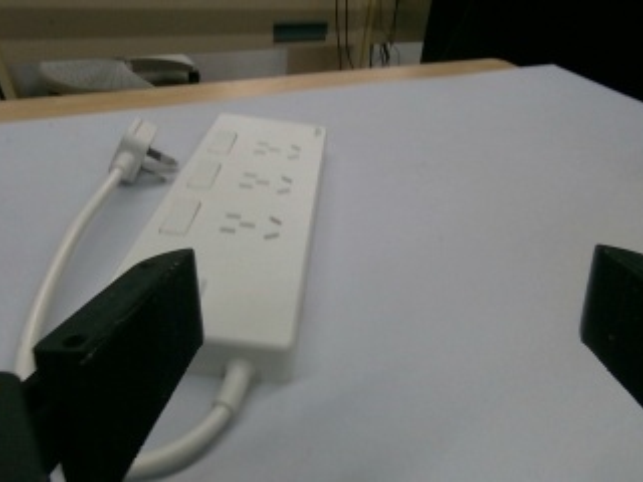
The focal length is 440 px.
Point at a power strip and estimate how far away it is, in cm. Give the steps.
Position in the image: (236, 211)
Edge pixels: (141, 232), (306, 256)
Size in pixels = sqrt((306 - 141)^2 + (256 - 232)^2) = 167 px
Physical size ≈ 8.6 cm
Depth = focal length * physical size / size in pixels = 440 * 8.6 / 167 = 22.7 cm
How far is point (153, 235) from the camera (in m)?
0.22
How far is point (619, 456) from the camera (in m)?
0.19
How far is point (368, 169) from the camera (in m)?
0.35
